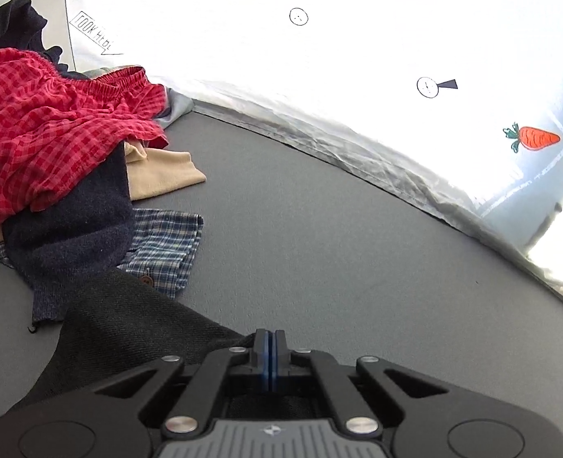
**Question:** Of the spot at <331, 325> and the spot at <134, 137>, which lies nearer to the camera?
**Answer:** spot at <331, 325>

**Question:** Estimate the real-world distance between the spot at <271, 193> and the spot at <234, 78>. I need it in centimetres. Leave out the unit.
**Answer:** 24.1

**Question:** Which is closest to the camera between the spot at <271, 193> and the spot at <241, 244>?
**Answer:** spot at <241, 244>

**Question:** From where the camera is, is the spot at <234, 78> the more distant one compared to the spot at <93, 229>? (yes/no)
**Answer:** Yes.

